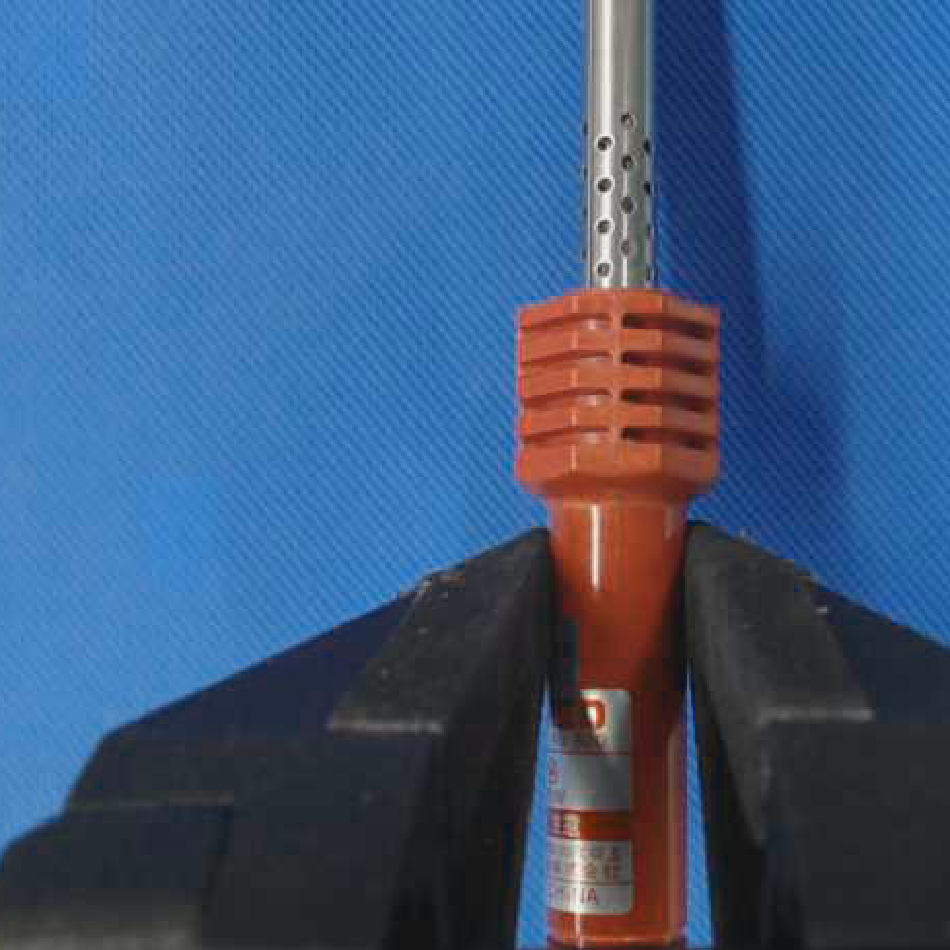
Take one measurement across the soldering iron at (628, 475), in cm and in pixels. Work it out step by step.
True size ≈ 2.3 cm
Edges: (517, 475), (716, 475)
Size in the image = 716 − 517 = 199 px
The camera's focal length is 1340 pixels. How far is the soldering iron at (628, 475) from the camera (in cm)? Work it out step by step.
Depth = focal length × true size / size in the image = 1340 × 2.3 / 199 = 15.5 cm
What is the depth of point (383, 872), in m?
0.072
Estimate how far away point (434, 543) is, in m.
0.182
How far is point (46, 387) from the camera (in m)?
0.184
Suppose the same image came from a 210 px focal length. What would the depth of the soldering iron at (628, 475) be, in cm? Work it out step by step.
Depth = focal length × true size / size in the image = 210 × 2.3 / 199 = 2.4 cm
